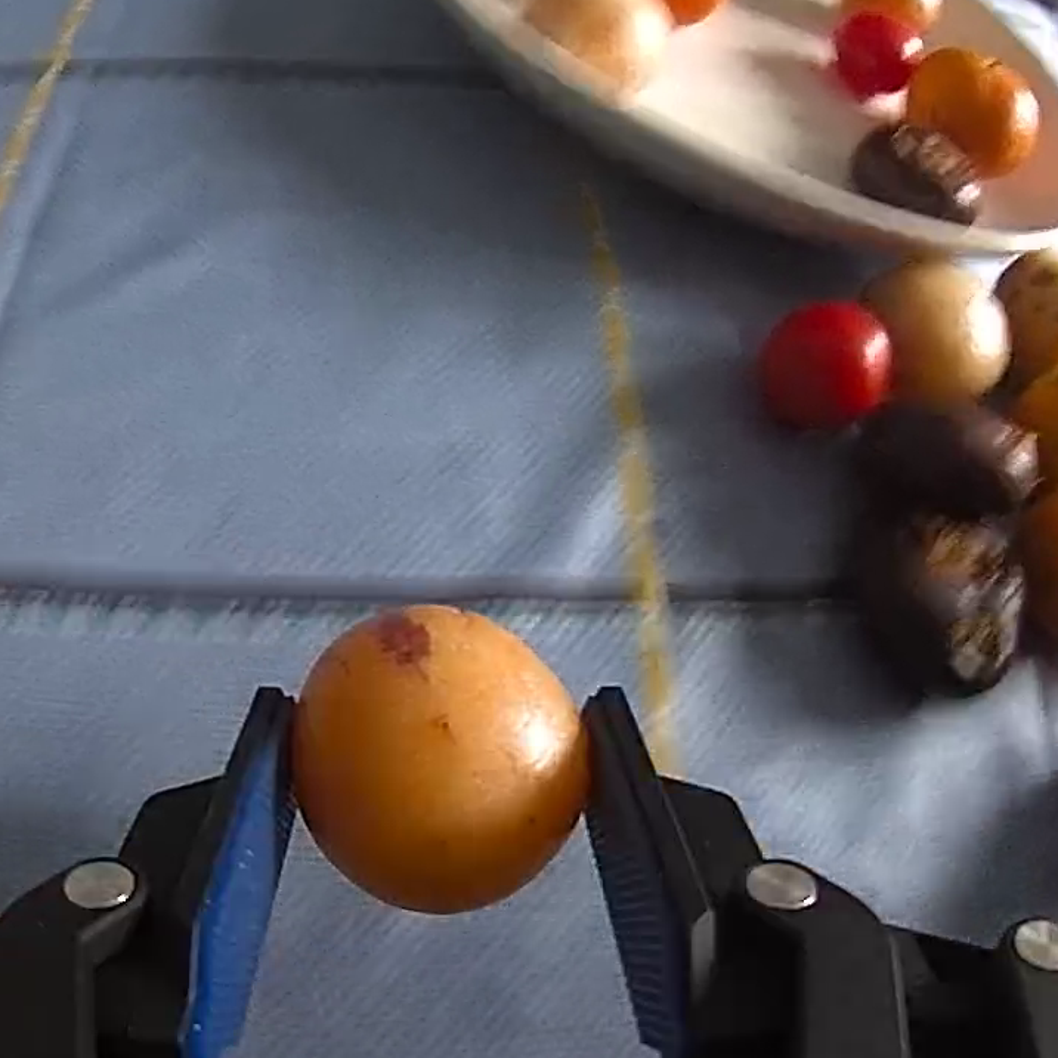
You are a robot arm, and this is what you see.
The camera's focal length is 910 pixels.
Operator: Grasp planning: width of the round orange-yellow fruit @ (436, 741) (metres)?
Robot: 0.038 metres.
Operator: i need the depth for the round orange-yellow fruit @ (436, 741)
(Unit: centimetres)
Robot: 10.2 centimetres.
